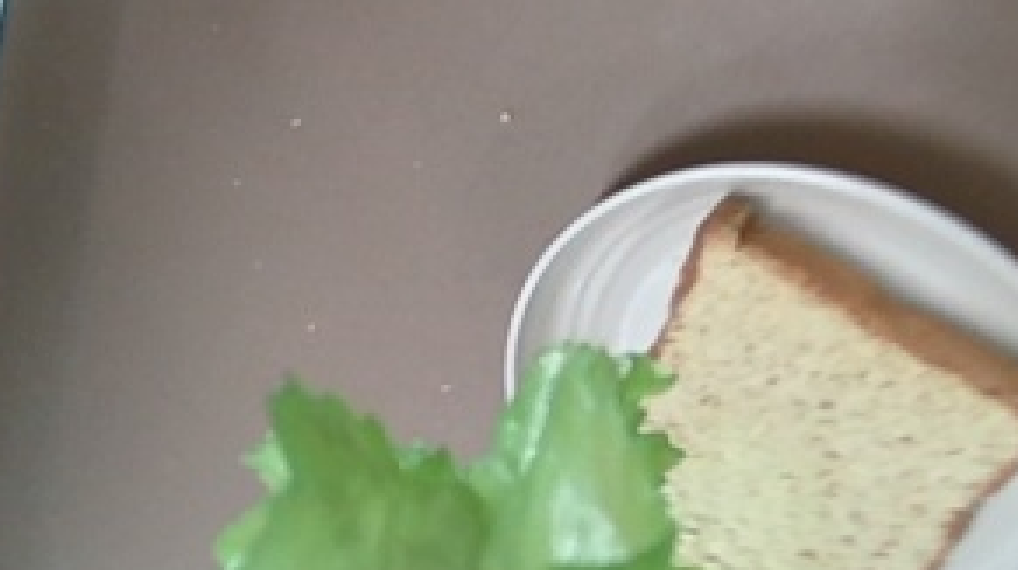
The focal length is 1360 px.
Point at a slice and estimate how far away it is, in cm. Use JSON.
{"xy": [841, 421], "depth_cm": 39.8}
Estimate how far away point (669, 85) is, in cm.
40.4
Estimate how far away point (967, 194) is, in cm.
37.8
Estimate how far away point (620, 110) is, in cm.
41.5
